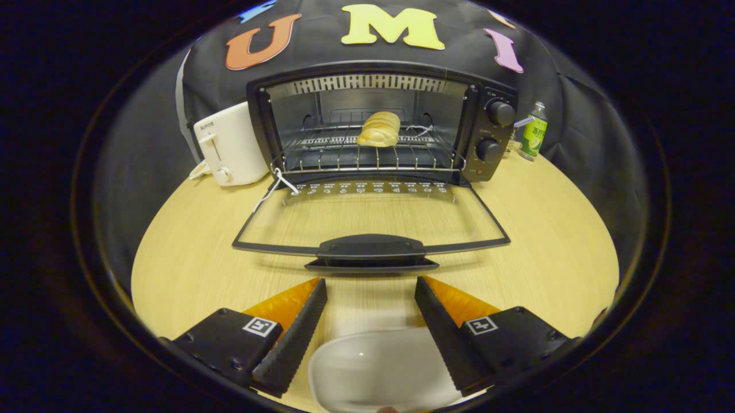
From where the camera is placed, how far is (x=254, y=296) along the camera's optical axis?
14.2cm

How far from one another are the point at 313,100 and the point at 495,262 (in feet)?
1.419

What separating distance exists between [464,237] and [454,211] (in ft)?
0.154

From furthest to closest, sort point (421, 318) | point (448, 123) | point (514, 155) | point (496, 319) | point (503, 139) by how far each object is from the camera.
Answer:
1. point (514, 155)
2. point (448, 123)
3. point (503, 139)
4. point (421, 318)
5. point (496, 319)

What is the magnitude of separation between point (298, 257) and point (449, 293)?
0.487 ft

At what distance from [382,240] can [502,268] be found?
0.463ft

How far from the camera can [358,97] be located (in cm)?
31.9

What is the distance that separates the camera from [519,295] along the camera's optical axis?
0.130 m

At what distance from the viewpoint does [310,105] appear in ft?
0.974

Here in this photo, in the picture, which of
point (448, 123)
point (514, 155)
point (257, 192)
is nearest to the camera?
point (448, 123)

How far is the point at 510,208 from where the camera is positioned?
22.8 cm

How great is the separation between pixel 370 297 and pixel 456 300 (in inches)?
2.99

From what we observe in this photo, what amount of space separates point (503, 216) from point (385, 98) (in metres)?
0.335

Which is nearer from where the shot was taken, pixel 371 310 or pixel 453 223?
pixel 371 310

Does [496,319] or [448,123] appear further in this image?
[448,123]

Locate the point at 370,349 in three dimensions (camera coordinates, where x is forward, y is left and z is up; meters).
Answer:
(0.104, 0.001, -0.114)

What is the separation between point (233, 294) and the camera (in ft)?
0.455

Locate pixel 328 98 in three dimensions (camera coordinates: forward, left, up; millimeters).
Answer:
(314, 92, 278)

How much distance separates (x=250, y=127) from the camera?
0.674 feet

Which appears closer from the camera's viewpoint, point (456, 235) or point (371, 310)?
point (371, 310)

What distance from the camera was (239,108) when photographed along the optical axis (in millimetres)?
172

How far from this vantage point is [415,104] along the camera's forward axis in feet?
1.046

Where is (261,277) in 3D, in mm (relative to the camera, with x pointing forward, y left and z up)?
(159, 113, -75)
